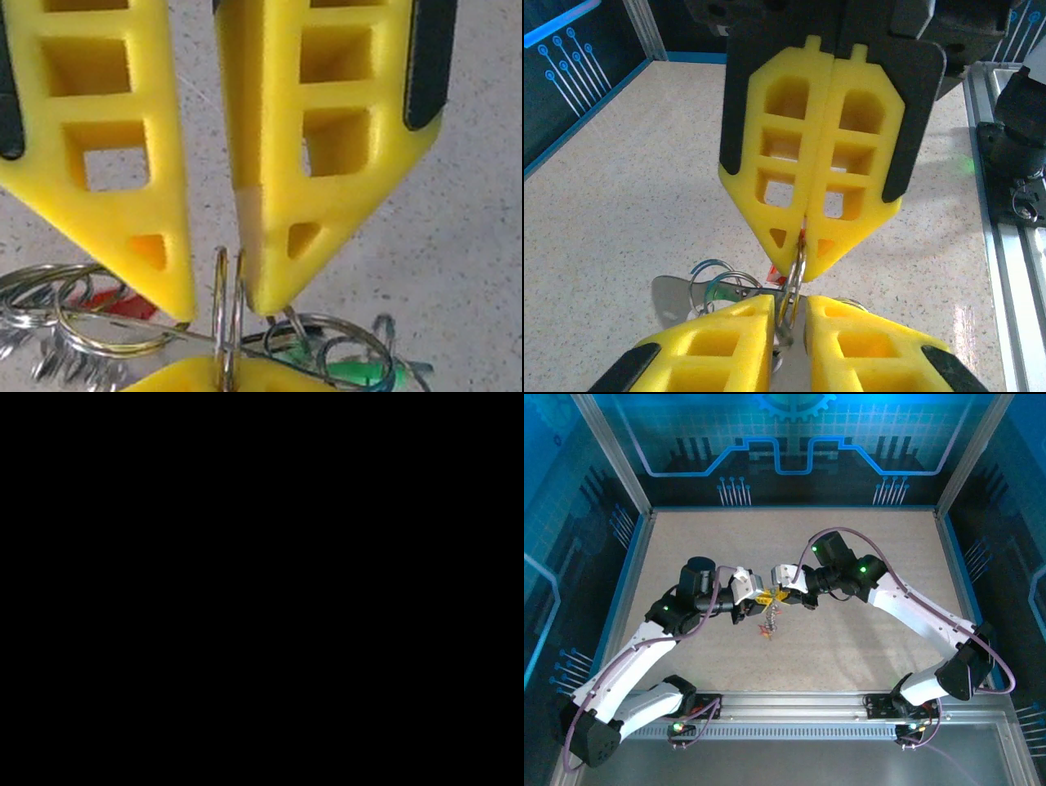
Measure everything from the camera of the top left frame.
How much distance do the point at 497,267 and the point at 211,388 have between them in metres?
0.37

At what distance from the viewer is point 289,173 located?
0.09m

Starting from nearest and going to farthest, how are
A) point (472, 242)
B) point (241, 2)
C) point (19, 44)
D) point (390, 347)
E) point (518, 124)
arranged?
point (19, 44), point (241, 2), point (390, 347), point (472, 242), point (518, 124)

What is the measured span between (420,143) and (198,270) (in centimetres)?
29.0

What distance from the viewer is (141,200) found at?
0.08 metres

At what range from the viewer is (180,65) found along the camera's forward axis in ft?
1.41

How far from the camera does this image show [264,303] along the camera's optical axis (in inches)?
3.79

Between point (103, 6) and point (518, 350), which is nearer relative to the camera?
point (103, 6)

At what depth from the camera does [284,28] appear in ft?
0.27

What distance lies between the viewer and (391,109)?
89 millimetres

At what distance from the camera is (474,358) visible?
0.39m

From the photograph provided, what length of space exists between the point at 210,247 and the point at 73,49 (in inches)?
11.97

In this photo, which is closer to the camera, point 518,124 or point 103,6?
point 103,6

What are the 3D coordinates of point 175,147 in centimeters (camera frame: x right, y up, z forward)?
(-1.1, 0.6, 8.3)

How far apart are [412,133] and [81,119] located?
1.80 inches

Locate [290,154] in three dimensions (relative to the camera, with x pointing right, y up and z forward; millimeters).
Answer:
(4, 6, 87)

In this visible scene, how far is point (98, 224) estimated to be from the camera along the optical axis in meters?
0.08

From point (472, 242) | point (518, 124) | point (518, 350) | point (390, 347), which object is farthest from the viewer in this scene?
point (518, 124)

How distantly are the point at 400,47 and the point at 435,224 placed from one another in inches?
13.76

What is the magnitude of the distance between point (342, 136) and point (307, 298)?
291mm

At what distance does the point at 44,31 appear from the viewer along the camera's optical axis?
7.5 centimetres

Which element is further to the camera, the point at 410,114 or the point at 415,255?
the point at 415,255

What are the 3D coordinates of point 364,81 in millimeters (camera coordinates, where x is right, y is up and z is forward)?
(14, 16, 87)
